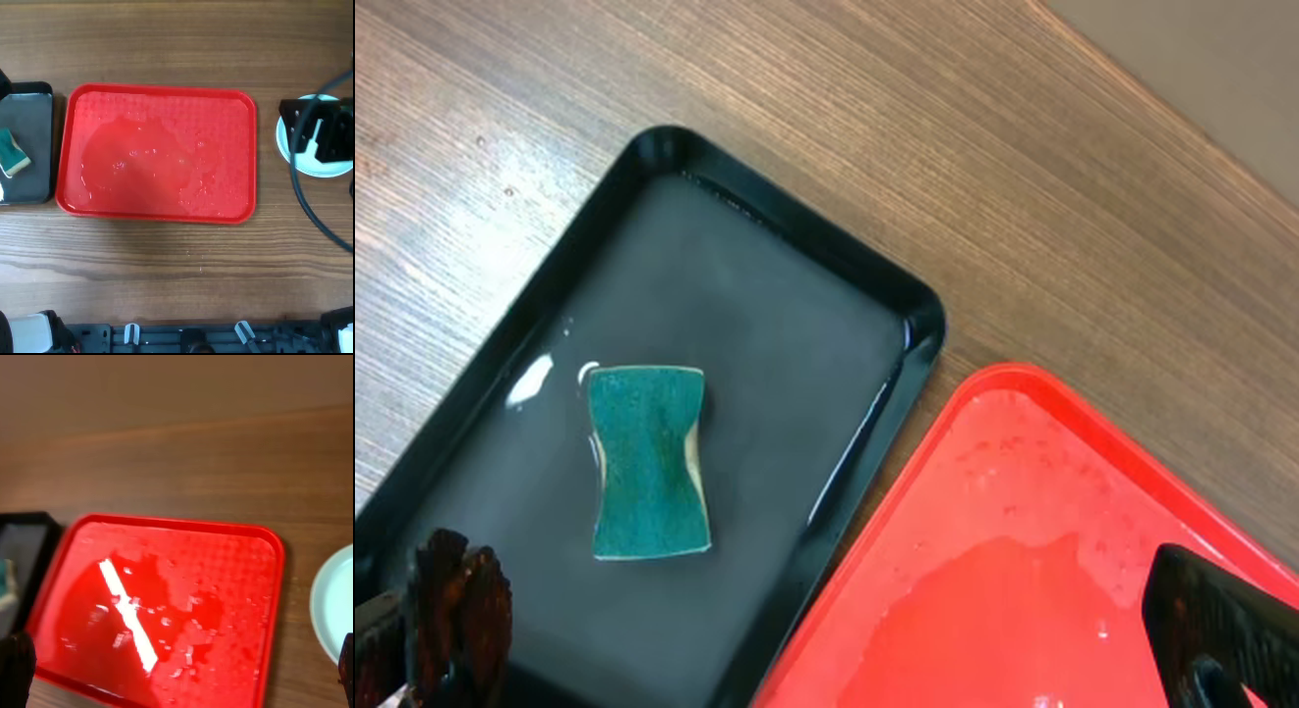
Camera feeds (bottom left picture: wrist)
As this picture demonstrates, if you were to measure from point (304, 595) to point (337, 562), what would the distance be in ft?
0.203

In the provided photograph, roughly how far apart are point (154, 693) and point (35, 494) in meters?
0.511

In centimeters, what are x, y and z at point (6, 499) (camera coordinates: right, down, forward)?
(-40.0, -7.5, 76.0)

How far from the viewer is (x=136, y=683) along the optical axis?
45.5 centimetres

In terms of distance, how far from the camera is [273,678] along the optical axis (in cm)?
39.7

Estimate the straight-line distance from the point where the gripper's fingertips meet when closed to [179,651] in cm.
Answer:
38.4

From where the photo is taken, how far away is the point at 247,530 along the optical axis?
0.490 meters

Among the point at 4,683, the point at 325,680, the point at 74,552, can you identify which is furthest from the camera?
the point at 74,552

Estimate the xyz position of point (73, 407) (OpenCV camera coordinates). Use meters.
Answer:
(-0.218, -0.264, 0.682)

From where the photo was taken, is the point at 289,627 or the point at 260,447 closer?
the point at 289,627

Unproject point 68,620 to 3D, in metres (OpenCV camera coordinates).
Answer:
(-0.183, 0.150, 0.544)

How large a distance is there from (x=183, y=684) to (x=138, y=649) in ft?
0.282

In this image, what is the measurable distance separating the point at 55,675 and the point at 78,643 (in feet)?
0.189

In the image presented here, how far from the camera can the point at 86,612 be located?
537mm

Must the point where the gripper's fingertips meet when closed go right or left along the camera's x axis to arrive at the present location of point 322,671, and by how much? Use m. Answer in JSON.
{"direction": "right", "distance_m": 0.175}

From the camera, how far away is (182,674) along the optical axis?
17.22 inches

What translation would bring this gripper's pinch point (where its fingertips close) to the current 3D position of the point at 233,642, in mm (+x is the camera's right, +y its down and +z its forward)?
(76, 118, 337)

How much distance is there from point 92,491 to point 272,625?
442 mm

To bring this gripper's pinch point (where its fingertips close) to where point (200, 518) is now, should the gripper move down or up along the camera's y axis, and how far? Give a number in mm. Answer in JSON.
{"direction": "up", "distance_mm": 57}

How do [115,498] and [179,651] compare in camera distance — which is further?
[115,498]

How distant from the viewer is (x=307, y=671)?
38.7 centimetres

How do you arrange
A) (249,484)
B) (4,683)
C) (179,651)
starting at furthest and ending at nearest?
(249,484)
(179,651)
(4,683)

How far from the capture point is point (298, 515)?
48.4 cm

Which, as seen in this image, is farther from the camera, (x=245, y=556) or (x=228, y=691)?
(x=245, y=556)

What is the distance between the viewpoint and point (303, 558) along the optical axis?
451 mm

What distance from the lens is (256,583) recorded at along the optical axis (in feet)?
1.496

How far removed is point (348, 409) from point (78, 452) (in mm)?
566
